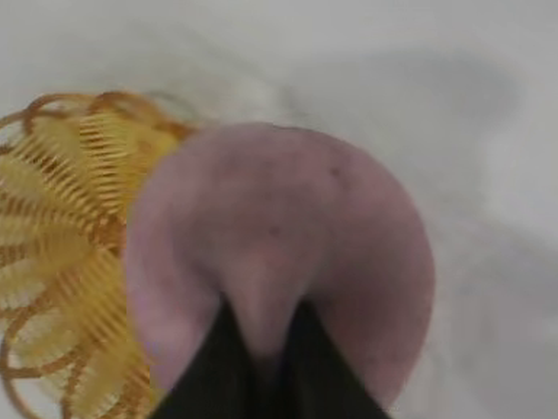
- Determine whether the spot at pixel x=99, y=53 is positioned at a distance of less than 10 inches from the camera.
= no
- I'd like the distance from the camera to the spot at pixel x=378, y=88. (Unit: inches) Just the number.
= 11.3
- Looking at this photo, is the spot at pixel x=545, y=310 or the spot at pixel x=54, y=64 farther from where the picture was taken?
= spot at pixel x=54, y=64
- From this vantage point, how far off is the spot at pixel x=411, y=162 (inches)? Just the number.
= 11.3
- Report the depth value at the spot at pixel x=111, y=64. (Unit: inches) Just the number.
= 12.4
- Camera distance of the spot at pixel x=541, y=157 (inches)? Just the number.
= 10.9
